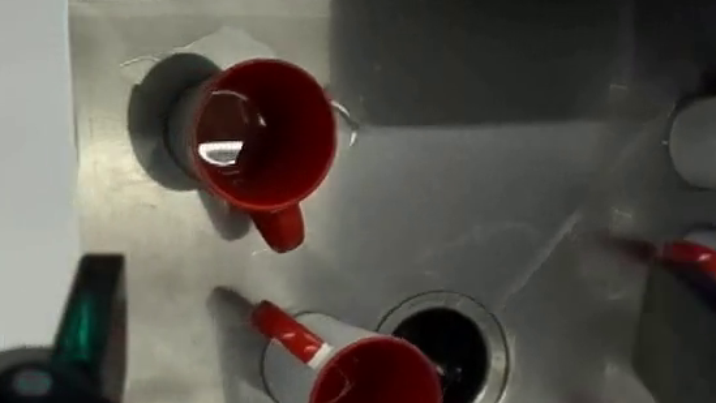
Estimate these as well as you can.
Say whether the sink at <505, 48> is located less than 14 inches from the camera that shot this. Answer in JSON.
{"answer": false}
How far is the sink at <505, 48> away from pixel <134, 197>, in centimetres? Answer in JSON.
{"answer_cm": 29.3}
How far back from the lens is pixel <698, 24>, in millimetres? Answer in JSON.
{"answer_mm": 787}
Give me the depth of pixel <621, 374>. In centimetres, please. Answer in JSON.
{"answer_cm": 79.3}
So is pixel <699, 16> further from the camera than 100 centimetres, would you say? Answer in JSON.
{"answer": false}
